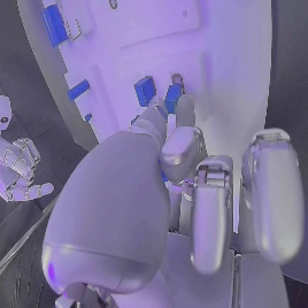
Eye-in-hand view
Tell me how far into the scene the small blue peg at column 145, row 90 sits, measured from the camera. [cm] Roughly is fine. The small blue peg at column 145, row 90 sits about 15 cm away.
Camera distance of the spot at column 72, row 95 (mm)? Maybe 229 mm.
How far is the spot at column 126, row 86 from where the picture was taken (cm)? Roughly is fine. Depth: 20 cm.
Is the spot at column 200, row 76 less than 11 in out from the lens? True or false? true
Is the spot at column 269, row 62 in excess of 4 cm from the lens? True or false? true
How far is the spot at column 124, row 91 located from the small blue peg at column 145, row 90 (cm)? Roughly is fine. Somewhere around 7 cm.
